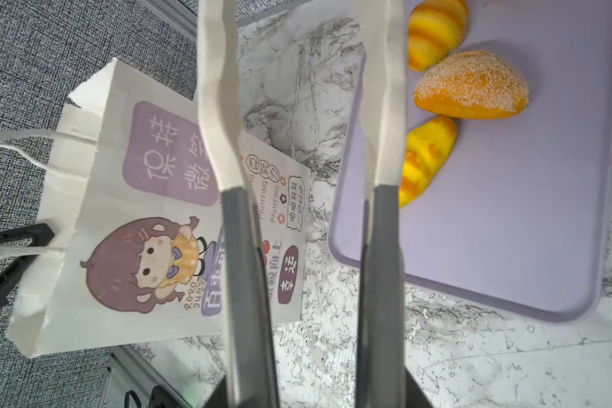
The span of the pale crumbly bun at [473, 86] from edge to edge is 65 mm.
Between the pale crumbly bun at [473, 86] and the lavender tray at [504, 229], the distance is 136 mm.
